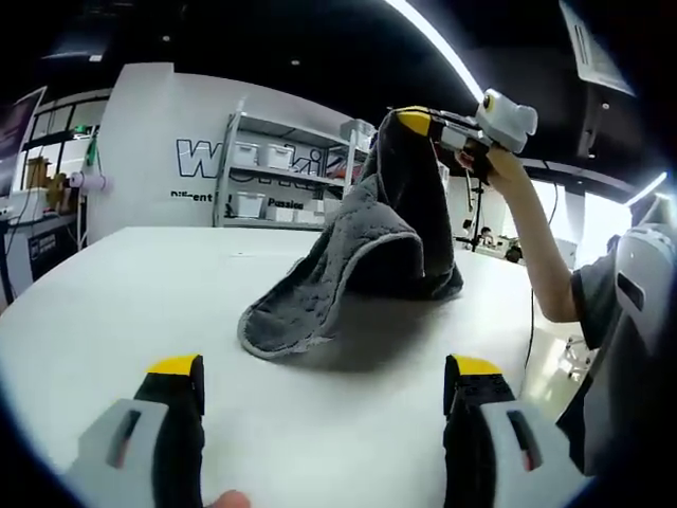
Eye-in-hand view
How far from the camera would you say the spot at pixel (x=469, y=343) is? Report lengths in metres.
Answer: Roughly 0.229 meters
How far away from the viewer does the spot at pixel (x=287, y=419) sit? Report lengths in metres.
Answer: Roughly 0.115 meters
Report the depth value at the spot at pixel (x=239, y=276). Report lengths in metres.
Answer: Roughly 0.381 meters
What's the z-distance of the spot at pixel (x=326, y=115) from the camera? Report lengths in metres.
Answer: Roughly 3.043 meters
